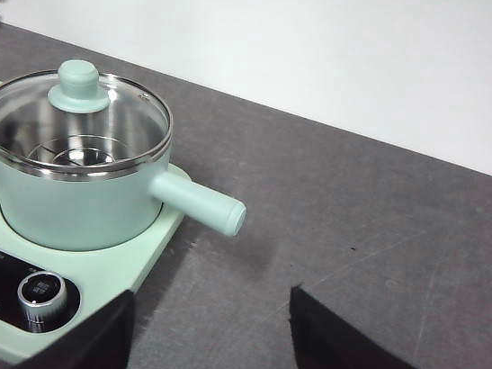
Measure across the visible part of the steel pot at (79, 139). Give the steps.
Real size ≈ 15.6 cm
Edge pixels: (102, 74), (119, 242)
Size in pixels = √((119 − 102)² + (242 − 74)²) = 169 px
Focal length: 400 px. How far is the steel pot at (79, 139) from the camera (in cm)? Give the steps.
Distance = focal length × real size / size in pixels = 400 × 15.6 / 169 = 36.9 cm
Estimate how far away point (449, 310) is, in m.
0.44
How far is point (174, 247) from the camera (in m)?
0.45
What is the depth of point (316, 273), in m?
0.45
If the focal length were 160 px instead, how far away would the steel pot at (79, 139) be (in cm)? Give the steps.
Distance = focal length × real size / size in pixels = 160 × 15.6 / 169 = 14.8 cm
